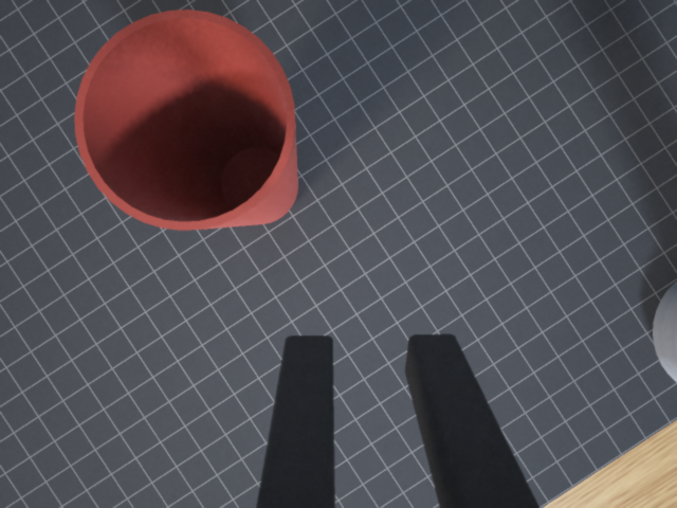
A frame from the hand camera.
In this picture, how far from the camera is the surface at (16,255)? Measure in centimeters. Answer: I'd say 23.6 centimeters.
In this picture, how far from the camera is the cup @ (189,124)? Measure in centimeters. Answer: I'd say 17.9 centimeters.
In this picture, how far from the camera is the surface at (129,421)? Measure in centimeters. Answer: I'd say 23.7 centimeters.
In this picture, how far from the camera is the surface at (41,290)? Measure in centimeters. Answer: I'd say 23.6 centimeters.
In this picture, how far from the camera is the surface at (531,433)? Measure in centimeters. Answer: I'd say 23.8 centimeters.
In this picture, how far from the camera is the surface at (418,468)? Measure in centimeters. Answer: I'd say 23.8 centimeters.
